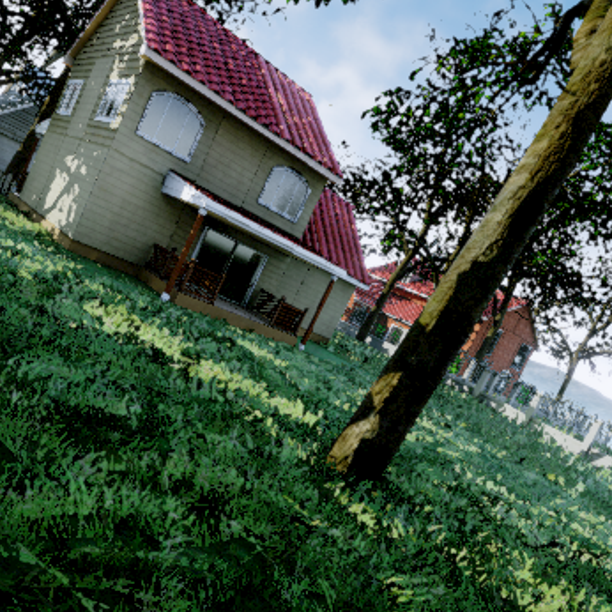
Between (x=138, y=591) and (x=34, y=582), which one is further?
(x=138, y=591)

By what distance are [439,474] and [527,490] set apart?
4.45 metres

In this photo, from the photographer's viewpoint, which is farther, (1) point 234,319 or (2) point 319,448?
(1) point 234,319

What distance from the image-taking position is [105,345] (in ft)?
26.8

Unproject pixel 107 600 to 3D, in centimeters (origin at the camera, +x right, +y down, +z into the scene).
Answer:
(-114, 168, 306)

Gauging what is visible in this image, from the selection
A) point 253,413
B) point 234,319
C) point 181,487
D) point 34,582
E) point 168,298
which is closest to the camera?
point 34,582

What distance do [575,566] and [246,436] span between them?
204 inches

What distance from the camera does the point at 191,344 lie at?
1085 centimetres

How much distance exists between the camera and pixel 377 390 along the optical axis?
7.77 meters

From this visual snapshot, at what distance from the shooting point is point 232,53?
68.7 ft

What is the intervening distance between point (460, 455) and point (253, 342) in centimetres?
612

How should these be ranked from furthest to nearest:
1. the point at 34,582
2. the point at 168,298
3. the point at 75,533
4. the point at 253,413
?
the point at 168,298 > the point at 253,413 > the point at 75,533 > the point at 34,582

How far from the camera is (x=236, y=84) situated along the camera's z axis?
19258 millimetres

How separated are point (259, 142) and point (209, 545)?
17379mm

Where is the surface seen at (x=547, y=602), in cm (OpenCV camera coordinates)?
(265, 328, 628)

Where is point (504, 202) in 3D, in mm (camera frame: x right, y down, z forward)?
(2619, -1354, 7843)

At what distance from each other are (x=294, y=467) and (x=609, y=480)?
57.6 ft

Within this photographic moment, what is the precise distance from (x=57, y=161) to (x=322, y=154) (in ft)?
32.1

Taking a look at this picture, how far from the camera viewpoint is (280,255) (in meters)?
21.9

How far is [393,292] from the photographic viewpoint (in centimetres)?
5790

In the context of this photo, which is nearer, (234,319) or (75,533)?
(75,533)

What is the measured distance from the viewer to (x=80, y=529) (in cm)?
353

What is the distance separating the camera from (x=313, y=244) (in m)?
23.9
